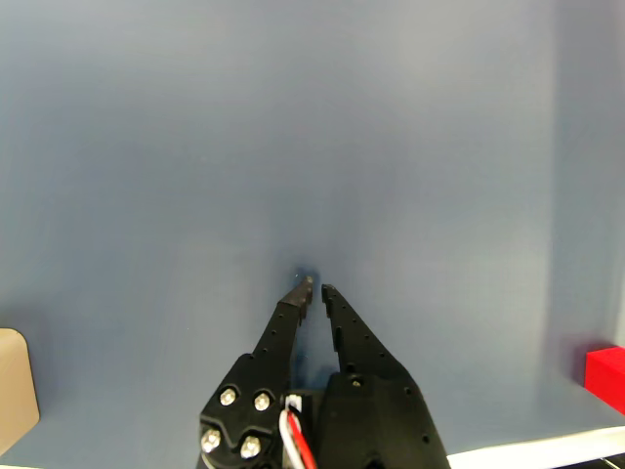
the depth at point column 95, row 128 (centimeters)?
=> About 14.4 centimeters.
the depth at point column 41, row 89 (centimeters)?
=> About 14.2 centimeters.
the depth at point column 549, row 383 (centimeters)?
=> About 16.1 centimeters.
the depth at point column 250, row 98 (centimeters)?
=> About 14.6 centimeters.
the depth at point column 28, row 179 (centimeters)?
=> About 14.3 centimeters.
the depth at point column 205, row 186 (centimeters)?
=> About 14.7 centimeters.
